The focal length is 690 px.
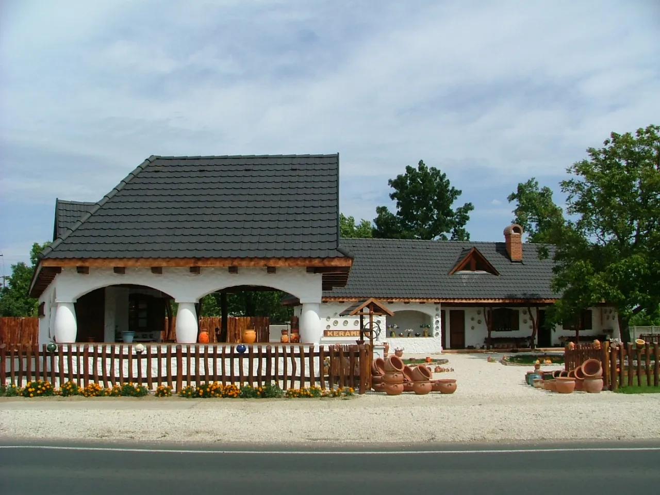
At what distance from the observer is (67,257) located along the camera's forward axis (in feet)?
51.8

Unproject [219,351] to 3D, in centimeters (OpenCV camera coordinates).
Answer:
(-288, 273, 1794)

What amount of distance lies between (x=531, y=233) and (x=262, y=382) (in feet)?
149

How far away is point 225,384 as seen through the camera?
47.2ft

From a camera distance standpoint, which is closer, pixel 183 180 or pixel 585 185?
pixel 183 180

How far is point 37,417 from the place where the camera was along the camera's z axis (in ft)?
37.7

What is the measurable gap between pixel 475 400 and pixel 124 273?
336 inches

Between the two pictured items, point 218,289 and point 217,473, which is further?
point 218,289

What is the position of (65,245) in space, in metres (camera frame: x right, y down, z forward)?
(-6.25, -0.04, 16.23)

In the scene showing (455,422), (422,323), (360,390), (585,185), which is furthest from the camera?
(422,323)

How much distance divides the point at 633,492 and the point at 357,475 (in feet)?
9.20

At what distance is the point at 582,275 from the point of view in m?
25.4

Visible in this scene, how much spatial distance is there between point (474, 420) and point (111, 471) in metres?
6.04

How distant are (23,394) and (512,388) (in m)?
11.1

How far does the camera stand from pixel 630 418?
37.6ft

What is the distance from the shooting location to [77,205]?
2127 cm

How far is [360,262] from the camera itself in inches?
1394

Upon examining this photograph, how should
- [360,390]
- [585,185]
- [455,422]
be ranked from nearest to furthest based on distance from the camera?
[455,422] < [360,390] < [585,185]

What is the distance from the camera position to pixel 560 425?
35.8 feet

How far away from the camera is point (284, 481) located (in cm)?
723

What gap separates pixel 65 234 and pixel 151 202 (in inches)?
93.6

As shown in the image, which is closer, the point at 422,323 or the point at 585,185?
the point at 585,185

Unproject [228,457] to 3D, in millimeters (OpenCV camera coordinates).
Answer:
(-1276, 2647, 8641)
